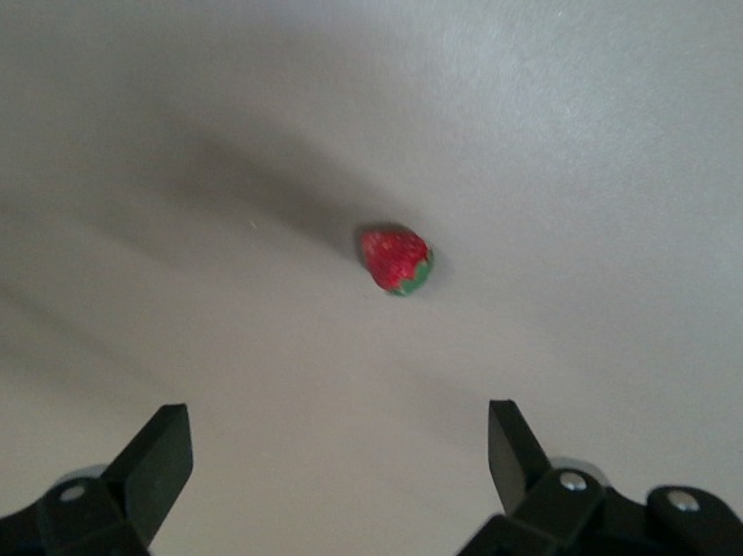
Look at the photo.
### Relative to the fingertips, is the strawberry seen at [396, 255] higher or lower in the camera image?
Higher.

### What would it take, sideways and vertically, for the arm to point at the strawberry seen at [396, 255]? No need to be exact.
Right 2 centimetres, up 4 centimetres.

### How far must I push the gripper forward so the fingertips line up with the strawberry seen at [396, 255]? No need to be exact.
Approx. 9 centimetres.

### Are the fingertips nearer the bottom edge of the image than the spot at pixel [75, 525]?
No.

